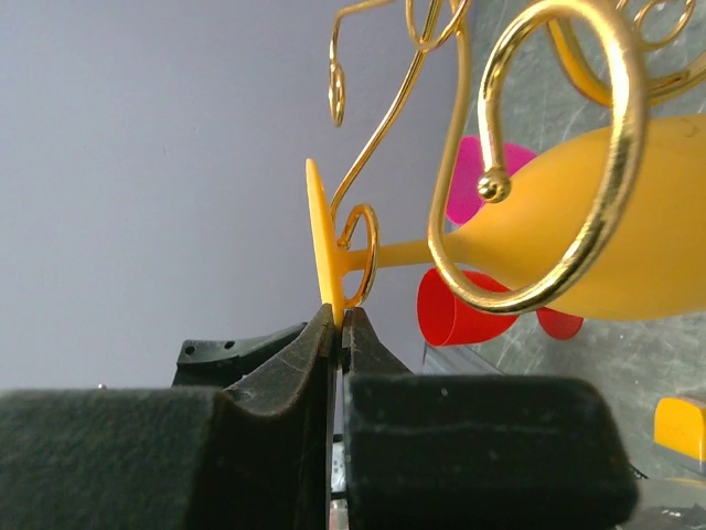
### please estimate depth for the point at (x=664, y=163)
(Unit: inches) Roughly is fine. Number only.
5

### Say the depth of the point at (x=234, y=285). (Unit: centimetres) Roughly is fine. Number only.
68

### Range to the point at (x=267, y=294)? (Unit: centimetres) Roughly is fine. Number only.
70

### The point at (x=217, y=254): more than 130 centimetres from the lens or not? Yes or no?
no

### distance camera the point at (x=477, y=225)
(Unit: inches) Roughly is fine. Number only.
6

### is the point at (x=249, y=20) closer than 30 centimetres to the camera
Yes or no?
no

